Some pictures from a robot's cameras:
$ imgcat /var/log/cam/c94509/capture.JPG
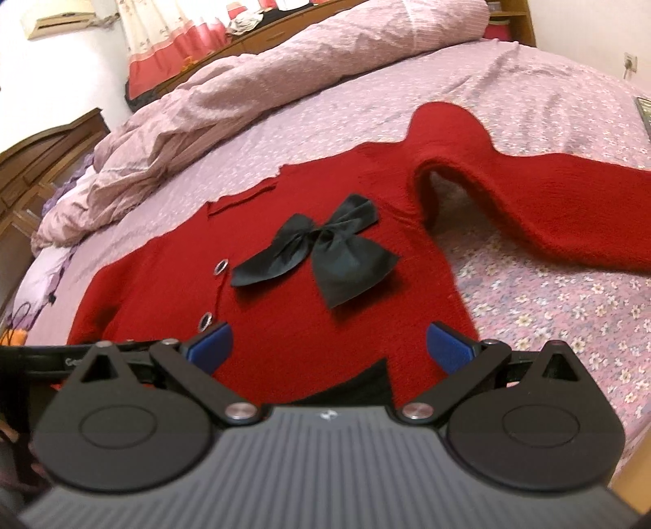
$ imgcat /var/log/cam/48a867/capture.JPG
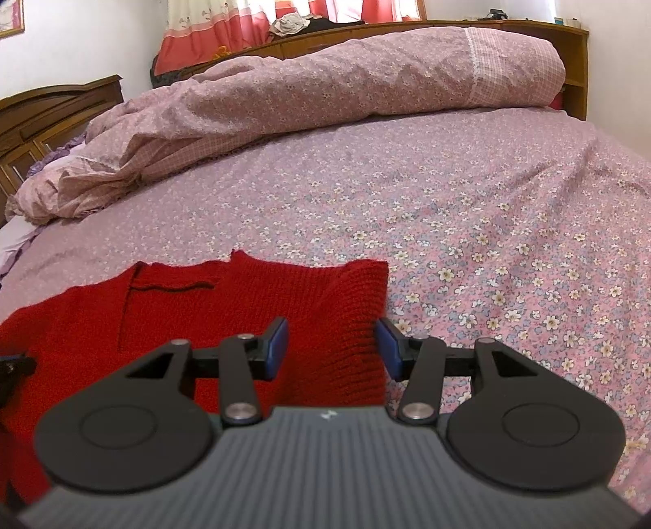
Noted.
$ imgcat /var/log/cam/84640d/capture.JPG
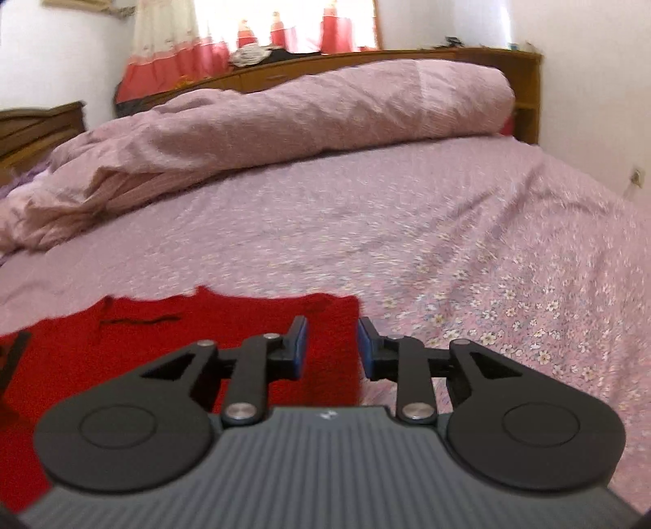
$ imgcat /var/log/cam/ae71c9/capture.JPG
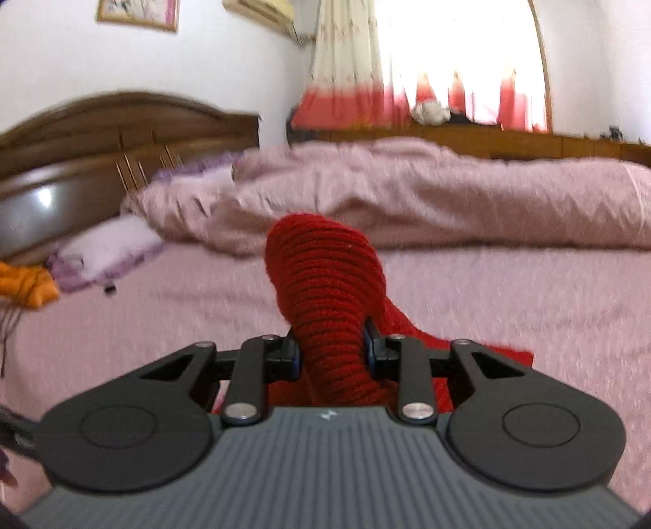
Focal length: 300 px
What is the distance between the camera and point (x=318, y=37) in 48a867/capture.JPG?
179.9 cm.
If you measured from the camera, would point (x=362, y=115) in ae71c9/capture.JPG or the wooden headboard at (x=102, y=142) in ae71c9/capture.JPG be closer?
The wooden headboard at (x=102, y=142) in ae71c9/capture.JPG.
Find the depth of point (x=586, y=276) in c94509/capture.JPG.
16.4 cm.
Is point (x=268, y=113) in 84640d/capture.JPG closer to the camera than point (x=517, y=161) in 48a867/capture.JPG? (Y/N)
N.
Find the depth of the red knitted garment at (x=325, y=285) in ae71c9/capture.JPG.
10.9 cm.
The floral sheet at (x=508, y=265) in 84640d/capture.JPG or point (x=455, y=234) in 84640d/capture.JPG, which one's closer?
The floral sheet at (x=508, y=265) in 84640d/capture.JPG.
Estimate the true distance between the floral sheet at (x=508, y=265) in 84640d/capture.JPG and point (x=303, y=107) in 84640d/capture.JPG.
48.8 cm.
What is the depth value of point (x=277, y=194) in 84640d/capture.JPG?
48.4 cm.
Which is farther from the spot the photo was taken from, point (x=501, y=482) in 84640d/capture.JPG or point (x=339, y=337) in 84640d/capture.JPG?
Point (x=339, y=337) in 84640d/capture.JPG.
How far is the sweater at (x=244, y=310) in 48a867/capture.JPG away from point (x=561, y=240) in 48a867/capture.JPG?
26.8 cm.
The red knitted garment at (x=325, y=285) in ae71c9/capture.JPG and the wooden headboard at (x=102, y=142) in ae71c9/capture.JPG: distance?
145.6 cm.
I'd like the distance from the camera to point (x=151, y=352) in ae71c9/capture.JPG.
35.5 cm.
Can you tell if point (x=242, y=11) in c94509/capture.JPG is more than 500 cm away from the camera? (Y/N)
N.
